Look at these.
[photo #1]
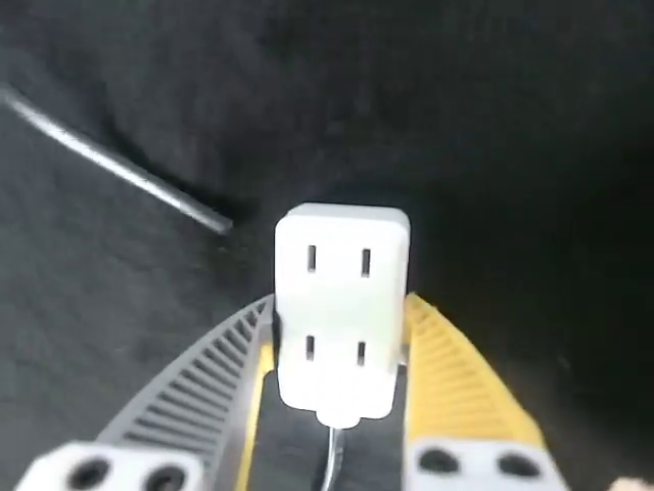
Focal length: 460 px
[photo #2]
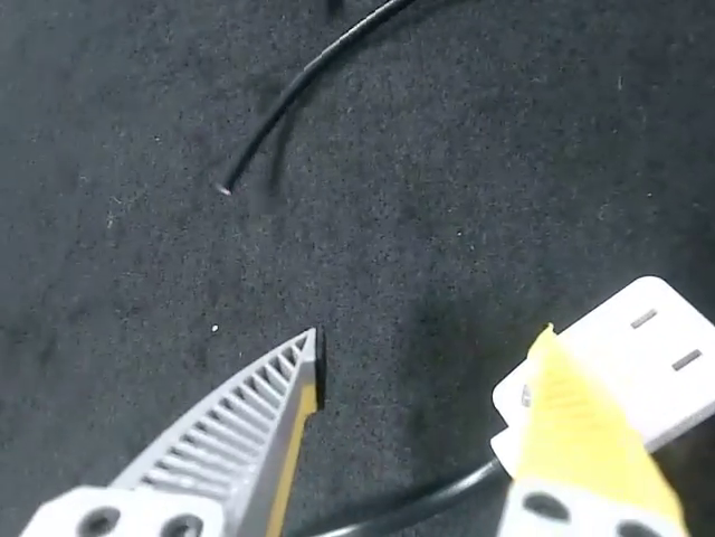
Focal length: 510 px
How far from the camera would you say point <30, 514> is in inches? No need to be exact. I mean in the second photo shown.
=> 7 inches
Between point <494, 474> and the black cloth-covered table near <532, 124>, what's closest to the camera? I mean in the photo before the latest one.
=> point <494, 474>
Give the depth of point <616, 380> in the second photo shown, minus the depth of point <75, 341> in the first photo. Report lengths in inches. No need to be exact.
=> -2 inches
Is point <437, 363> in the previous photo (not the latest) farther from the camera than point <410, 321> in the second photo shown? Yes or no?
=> no
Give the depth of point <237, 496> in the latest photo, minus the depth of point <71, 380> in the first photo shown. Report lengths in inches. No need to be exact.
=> -3 inches
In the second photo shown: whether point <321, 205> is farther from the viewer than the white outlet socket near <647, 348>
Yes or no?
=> yes
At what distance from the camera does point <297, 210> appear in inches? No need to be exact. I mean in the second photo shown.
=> 7 inches
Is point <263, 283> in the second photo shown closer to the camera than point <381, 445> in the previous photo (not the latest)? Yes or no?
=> no
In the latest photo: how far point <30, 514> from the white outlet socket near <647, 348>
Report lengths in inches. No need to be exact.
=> 8 inches
